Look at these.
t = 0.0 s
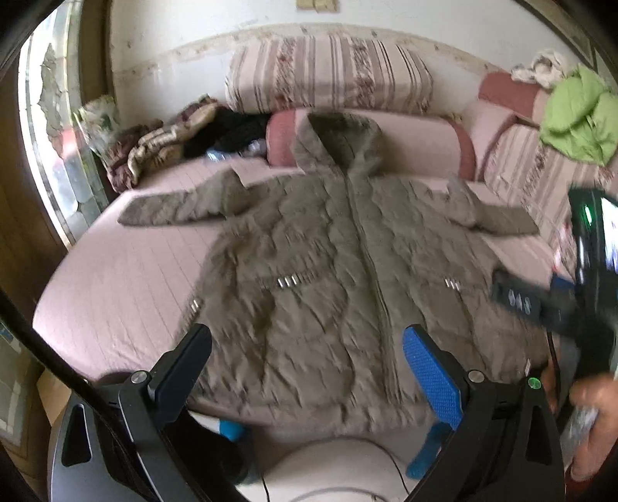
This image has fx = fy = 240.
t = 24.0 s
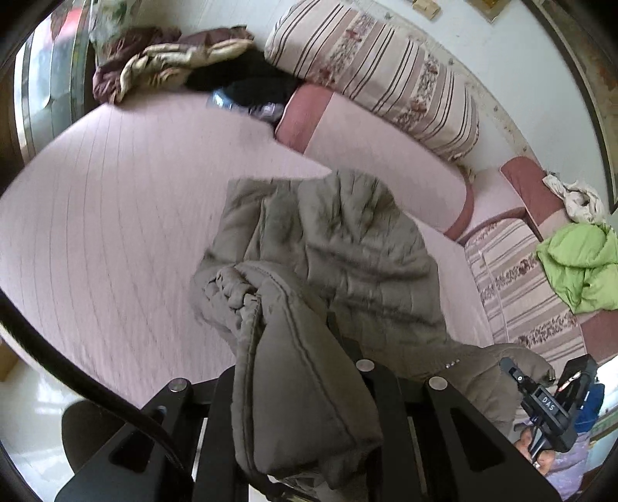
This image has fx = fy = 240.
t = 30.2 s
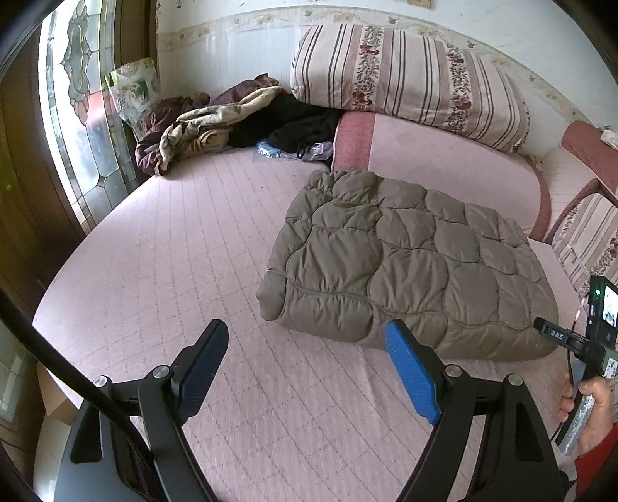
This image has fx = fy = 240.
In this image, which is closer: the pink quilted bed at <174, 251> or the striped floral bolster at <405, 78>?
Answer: pink quilted bed
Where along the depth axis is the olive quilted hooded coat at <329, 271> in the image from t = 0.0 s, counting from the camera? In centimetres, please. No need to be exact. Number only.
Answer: 32
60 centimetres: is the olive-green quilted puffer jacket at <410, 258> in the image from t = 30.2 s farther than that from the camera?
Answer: No
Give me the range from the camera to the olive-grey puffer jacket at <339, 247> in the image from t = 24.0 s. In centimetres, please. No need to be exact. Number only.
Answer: 36
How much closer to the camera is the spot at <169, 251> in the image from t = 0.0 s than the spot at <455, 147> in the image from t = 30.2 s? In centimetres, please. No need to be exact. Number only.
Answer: 13
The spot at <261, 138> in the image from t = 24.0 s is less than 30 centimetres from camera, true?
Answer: No
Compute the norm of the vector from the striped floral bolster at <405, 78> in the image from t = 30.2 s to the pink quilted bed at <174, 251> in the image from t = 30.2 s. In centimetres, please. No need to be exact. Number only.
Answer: 72
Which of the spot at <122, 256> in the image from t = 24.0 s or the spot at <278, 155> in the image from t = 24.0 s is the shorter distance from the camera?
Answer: spot at <122, 256> in the image from t = 24.0 s
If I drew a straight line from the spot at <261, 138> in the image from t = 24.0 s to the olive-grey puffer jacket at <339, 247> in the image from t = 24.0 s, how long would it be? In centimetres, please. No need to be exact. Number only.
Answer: 44
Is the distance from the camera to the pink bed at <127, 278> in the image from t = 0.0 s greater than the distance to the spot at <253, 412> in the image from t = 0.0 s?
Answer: Yes
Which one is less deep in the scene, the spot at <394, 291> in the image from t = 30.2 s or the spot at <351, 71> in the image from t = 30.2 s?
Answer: spot at <394, 291> in the image from t = 30.2 s
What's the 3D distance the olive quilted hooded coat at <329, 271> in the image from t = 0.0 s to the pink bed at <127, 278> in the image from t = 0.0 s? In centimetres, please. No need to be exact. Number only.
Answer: 36
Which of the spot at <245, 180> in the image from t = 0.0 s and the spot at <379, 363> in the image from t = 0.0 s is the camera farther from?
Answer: spot at <245, 180> in the image from t = 0.0 s
